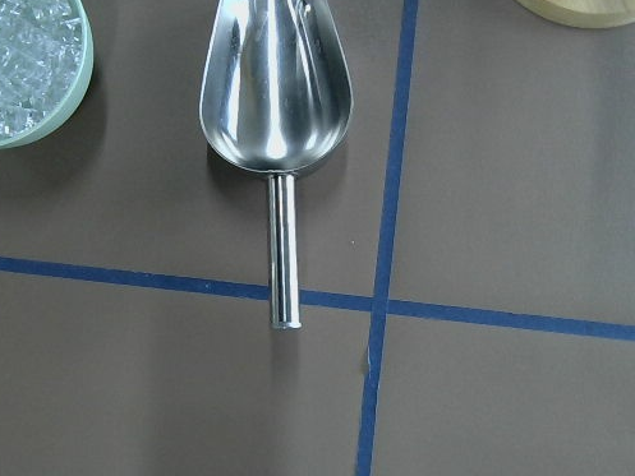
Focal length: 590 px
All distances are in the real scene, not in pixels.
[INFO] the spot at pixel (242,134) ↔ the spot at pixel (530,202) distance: 7.8 in
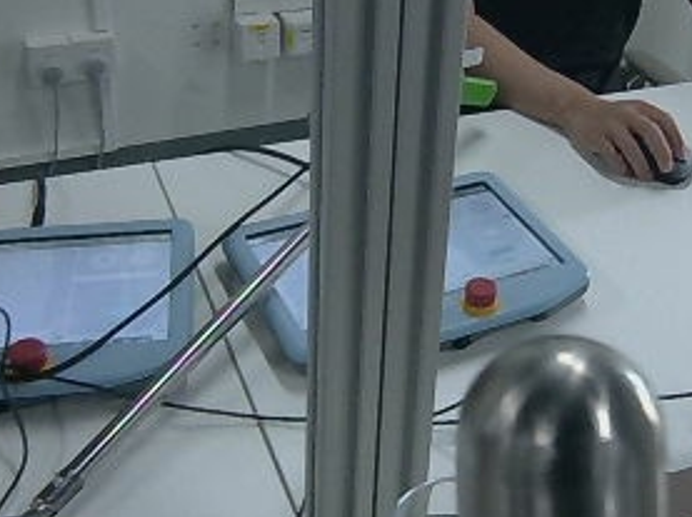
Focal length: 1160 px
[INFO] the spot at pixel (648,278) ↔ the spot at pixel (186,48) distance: 64.3 in
